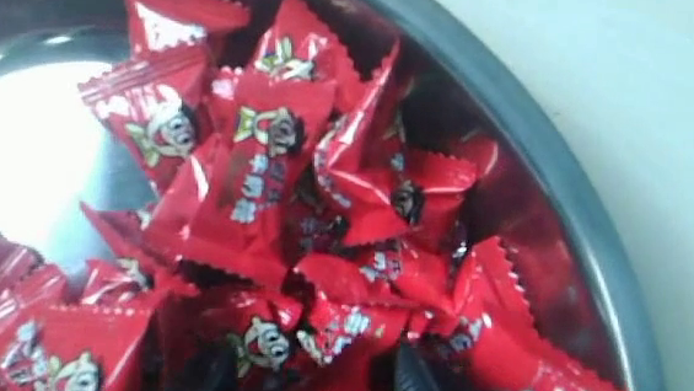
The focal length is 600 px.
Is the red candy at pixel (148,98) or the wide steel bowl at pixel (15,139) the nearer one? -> The red candy is the nearer one.
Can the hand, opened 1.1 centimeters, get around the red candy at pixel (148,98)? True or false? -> False.
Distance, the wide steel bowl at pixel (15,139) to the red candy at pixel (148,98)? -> Looks like 4.7 centimeters.
